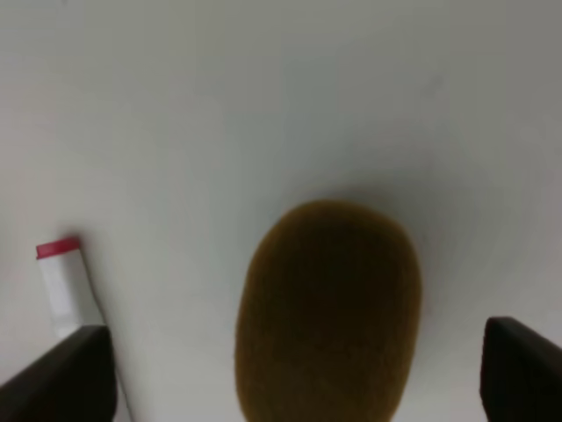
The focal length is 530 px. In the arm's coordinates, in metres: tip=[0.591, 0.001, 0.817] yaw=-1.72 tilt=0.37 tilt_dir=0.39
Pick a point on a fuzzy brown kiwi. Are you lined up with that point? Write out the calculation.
Fuzzy brown kiwi: pixel (327, 330)
Going straight down, the gripper lands at: (326, 271)
Gap right in the image ≈ 0.003 m
Gap up in the image ≈ -0.014 m
Image right, in the arm's axes = (cos(yaw), sin(yaw)) = (cos(-1.72), sin(-1.72)) = (-0.149, -0.989)
Image up, in the arm's axes = (-sin(yaw), cos(yaw)) = (0.989, -0.149)
Move = gap right · image right + gap up · image up = 0.003 · (-0.149, -0.989) + (-0.014) · (0.989, -0.149) = (-0.014, -0.001) m
Goal = tip + move = (0.591, 0.001) + (-0.014, -0.001) = (0.577, 0.000) m
Distance to move = √((-0.014)² + (-0.001)²) = 0.014 m
Lined up (within 0.02 m)? 0.014 < 0.02, so yes
